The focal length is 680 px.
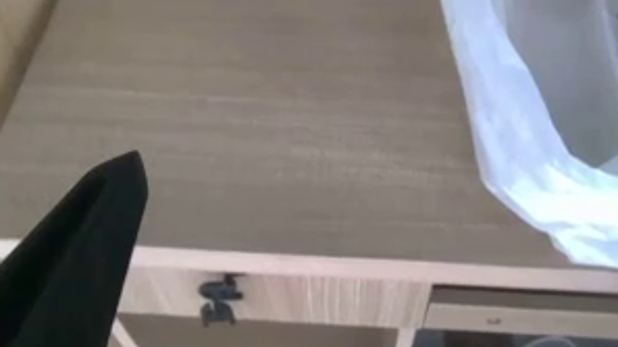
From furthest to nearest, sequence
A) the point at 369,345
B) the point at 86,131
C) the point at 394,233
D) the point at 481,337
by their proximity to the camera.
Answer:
the point at 481,337, the point at 369,345, the point at 86,131, the point at 394,233

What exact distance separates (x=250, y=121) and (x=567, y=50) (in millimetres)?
243

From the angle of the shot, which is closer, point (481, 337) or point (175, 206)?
point (175, 206)

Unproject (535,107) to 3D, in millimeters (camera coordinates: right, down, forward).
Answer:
(123, -36, 367)

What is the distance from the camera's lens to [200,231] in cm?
43.4

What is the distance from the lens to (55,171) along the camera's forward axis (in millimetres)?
464

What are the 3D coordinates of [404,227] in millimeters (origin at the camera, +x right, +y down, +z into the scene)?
(61, 35, 433)

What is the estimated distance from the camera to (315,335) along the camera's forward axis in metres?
1.01

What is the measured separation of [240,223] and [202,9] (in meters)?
0.21

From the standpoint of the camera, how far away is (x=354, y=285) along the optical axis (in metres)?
0.48

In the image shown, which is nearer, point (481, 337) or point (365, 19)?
point (365, 19)

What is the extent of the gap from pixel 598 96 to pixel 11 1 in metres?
0.44

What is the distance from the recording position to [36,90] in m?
0.51

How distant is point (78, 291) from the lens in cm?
9.9

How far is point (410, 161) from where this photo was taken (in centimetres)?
46.4

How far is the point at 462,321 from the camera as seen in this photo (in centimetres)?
53.3

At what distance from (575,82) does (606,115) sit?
0.04 meters

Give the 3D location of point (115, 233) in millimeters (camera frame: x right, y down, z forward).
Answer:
(-32, 10, 113)

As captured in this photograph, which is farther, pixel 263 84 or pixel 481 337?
pixel 481 337

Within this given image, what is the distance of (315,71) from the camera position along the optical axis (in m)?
0.51

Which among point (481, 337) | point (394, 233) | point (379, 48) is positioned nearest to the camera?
point (394, 233)

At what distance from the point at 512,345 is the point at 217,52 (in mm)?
782

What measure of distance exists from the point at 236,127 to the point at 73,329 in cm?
39.0
